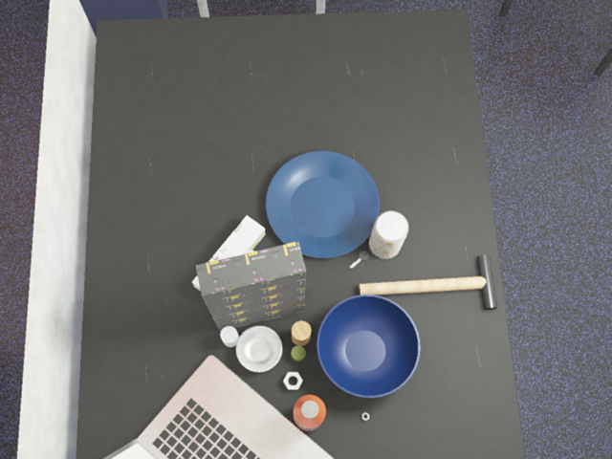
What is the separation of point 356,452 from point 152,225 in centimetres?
62.0

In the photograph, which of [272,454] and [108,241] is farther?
[108,241]

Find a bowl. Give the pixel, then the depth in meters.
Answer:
[368,345], 1.503 meters

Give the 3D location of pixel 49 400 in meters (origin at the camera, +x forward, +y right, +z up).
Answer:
(1.368, -0.466, -0.310)

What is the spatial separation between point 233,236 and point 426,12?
70.5 centimetres

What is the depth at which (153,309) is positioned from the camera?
5.002ft

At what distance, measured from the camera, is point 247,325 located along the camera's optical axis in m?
1.52

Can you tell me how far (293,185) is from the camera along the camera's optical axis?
1605 mm

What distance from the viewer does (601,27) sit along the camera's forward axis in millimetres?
2606

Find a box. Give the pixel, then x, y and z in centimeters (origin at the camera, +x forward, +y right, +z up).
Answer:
[253, 286], at (124.0, -8.6, -9.4)

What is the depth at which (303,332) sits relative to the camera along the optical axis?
1445 mm

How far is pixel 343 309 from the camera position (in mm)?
1482

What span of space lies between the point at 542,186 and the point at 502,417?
44.87 inches

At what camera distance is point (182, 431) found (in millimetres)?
1438

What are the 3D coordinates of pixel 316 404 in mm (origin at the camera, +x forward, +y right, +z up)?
(1333, 18, -309)

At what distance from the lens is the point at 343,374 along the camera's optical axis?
1472 millimetres

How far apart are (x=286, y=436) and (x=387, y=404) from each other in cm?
20.7

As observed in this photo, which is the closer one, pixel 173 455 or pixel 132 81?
pixel 173 455

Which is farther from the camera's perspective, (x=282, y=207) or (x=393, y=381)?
(x=282, y=207)
